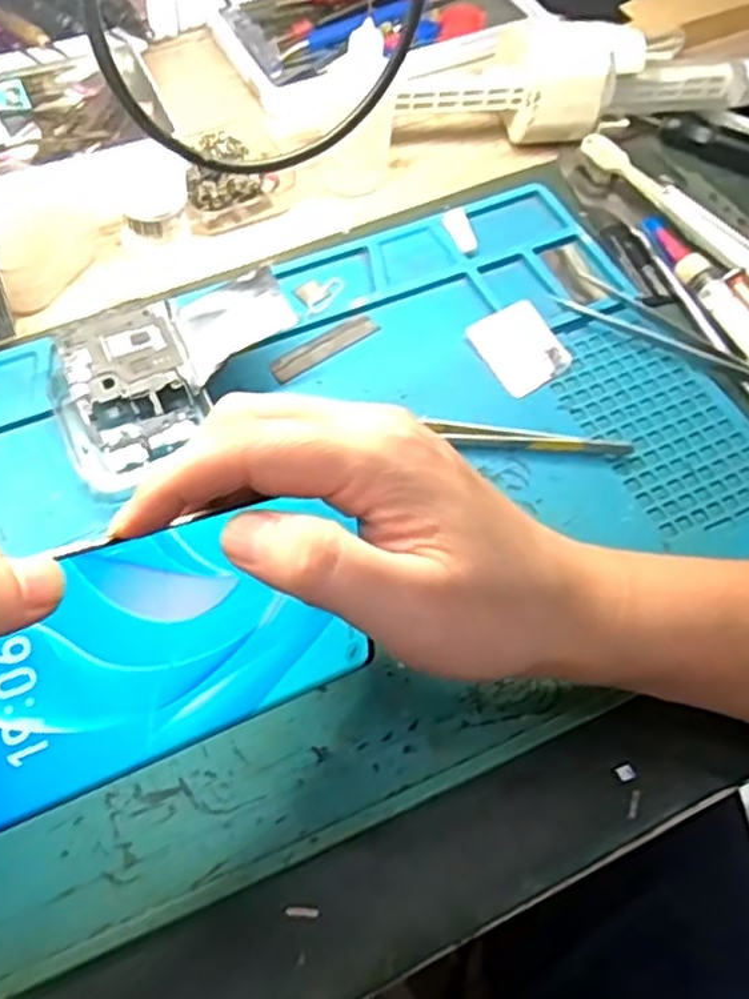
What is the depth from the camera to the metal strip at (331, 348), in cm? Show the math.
Edges: (272, 376), (372, 320)
Physical size across the view ≈ 5.3 cm
Apparent size = √((372 − 272)² + (376 − 320)²) = 115 px
Focal length ≈ 850 px
Distance from the camera = focal length × physical size / apparent size = 850 × 5.3 / 115 = 39.2 cm
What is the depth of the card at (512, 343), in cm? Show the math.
Edges: (493, 312), (546, 383)
Physical size across the view ≈ 4.1 cm
Apparent size = √((546 − 493)² + (383 − 312)²) = 89 px
Distance from the camera = focal length × physical size / apparent size = 850 × 4.1 / 89 = 39.2 cm
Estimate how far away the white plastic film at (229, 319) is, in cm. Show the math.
Edges: (186, 360), (288, 301)
Physical size across the view ≈ 5.1 cm
Apparent size = √((288 − 186)² + (360 − 301)²) = 118 px
Distance from the camera = focal length × physical size / apparent size = 850 × 5.1 / 118 = 36.7 cm
